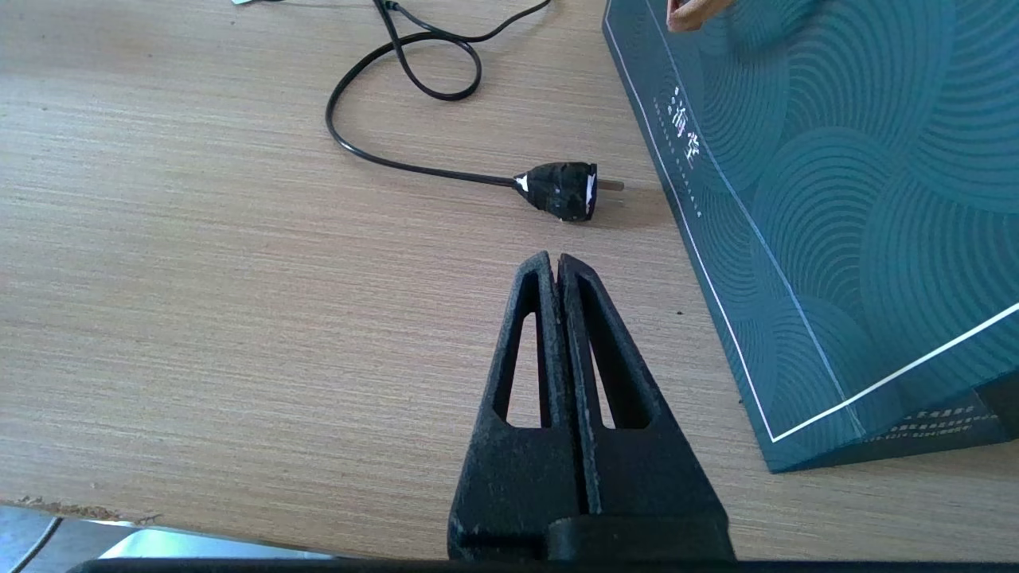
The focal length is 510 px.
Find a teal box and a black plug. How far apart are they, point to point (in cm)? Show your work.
Teal box: pixel (825, 110), depth ≈ 17.0 cm
Black plug: pixel (557, 185), depth ≈ 27.0 cm
Gap in the image plane ≈ 8.1 cm
Depth gap = 27.0 - 17.0 = 10.0 cm
Total distance = sqrt(gap in the image plane^2 + depth gap^2) = sqrt(8.1^2 + 10.0^2) = 12.9 cm
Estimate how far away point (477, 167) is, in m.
0.303
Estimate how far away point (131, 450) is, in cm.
21.6
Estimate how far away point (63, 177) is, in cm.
28.6
